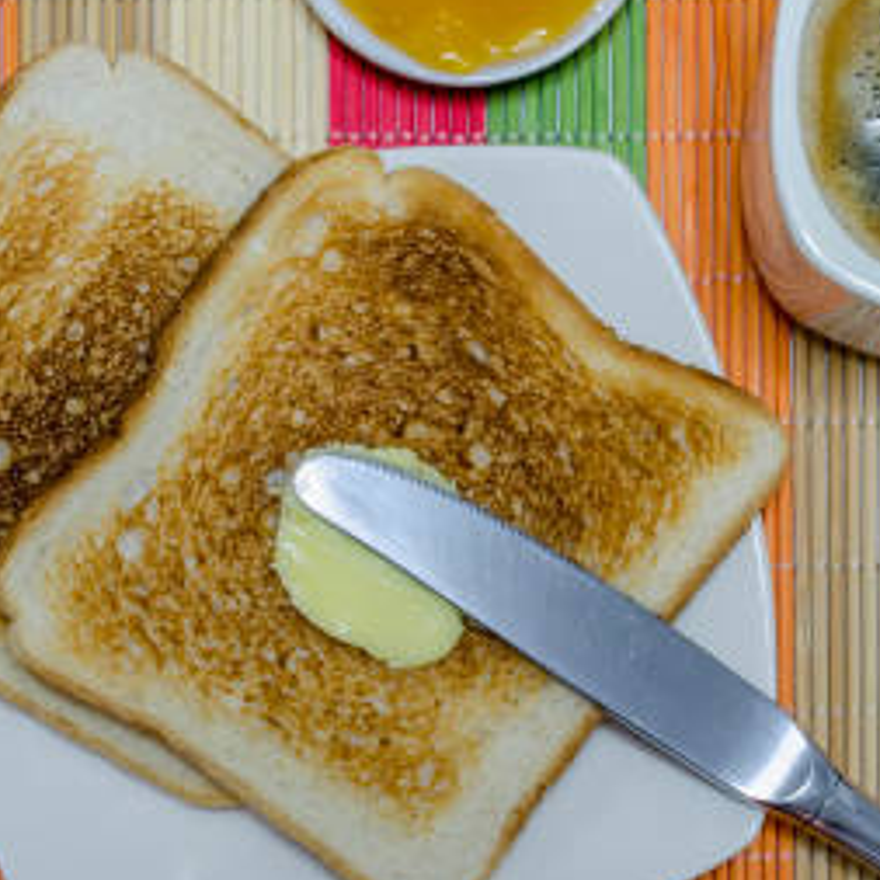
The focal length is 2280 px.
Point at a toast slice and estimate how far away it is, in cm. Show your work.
Location: (433, 387)
Opposite edges: (189, 756), (558, 283)
Apparent size = sqrt((558 - 189)^2 + (756 - 283)^2) = 600 px
Actual size: about 10.8 cm
Distance = focal length * actual size / apparent size = 2280 * 10.8 / 600 = 41.0 cm
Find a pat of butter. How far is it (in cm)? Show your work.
Location: (363, 582)
Opposite edges: (286, 492), (429, 662)
Apparent size = sqrt((429 - 286)^2 + (662 - 492)^2) = 222 px
Actual size: about 4.0 cm
Distance = focal length * actual size / apparent size = 2280 * 4.0 / 222 = 41.1 cm
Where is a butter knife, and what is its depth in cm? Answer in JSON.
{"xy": [739, 746], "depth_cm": 40.9}
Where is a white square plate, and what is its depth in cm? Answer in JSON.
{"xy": [252, 878], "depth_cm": 41.3}
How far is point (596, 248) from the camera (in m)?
0.418
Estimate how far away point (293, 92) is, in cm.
42.9
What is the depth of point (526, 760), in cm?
41.1
